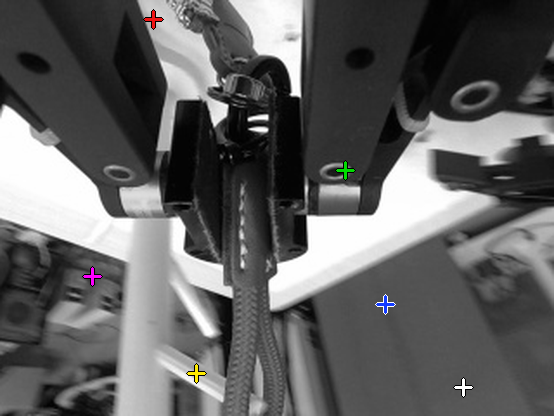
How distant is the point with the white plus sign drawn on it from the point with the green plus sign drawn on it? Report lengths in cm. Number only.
167.9
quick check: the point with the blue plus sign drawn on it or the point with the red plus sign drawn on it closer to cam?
point with the red plus sign drawn on it
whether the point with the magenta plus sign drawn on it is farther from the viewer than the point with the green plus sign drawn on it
Yes.
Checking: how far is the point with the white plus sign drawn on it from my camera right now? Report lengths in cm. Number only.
143.1
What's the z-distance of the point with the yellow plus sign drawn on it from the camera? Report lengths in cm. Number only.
15.3
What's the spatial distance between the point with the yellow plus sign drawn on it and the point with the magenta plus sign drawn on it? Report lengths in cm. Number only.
161.0
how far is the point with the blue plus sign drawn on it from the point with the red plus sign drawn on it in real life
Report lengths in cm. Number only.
170.1
